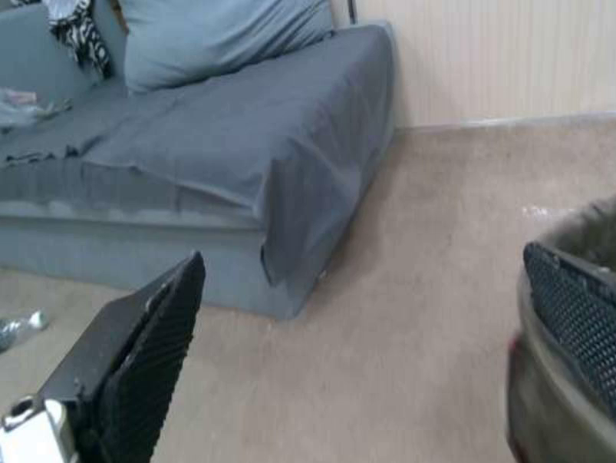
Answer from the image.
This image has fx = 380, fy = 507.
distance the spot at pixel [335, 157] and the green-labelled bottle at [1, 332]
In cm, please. Around 83.3 cm, point to point.
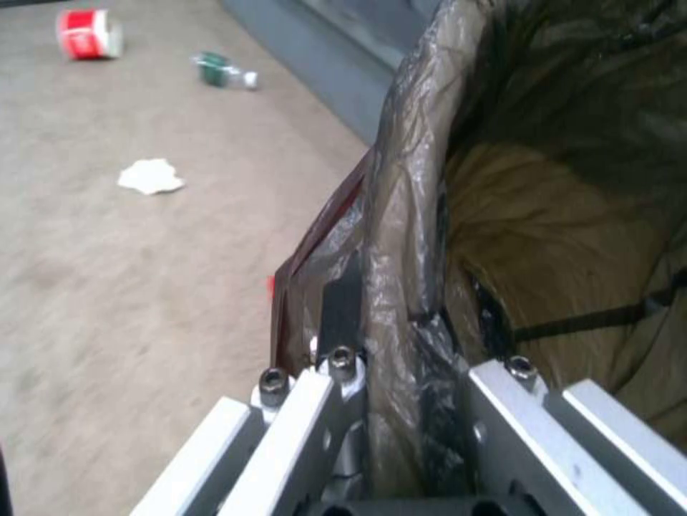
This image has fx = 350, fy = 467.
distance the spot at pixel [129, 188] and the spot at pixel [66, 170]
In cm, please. Around 12.0 cm, point to point.
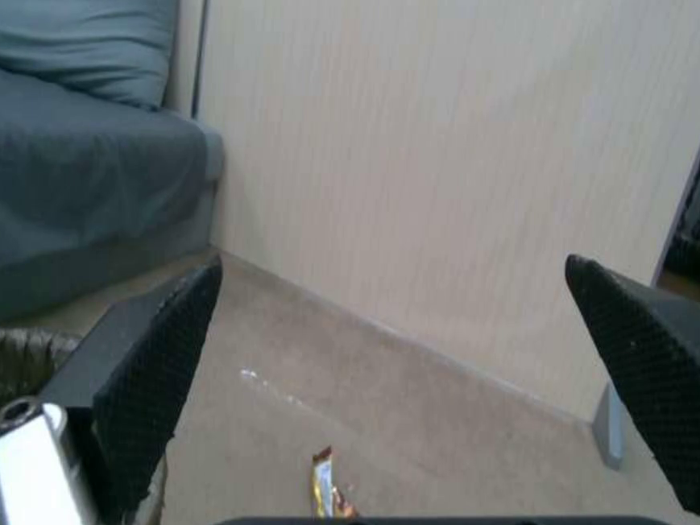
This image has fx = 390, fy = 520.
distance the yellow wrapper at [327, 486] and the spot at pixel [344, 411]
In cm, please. Around 20.3 cm, point to point.
